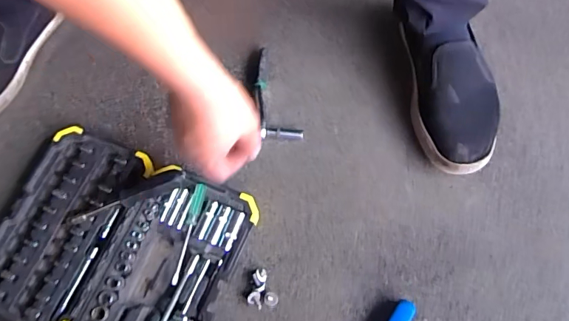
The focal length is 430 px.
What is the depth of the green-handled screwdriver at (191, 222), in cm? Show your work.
Opposite edges: (203, 184), (171, 284)
Actual size across the view ≈ 13.7 cm
Size in pixels = √((203 − 171)² + (284 − 184)²) = 105 px
Distance from the camera = focal length × actual size ÷ size in pixels = 430 × 13.7 ÷ 105 = 56.1 cm
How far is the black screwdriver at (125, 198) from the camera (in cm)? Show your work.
Opposite edges: (71, 218), (185, 174)
Actual size across the view ≈ 16.3 cm
Size in pixels = √((185 − 71)² + (218 − 174)²) = 122 px
Distance from the camera = focal length × actual size ÷ size in pixels = 430 × 16.3 ÷ 122 = 57.5 cm
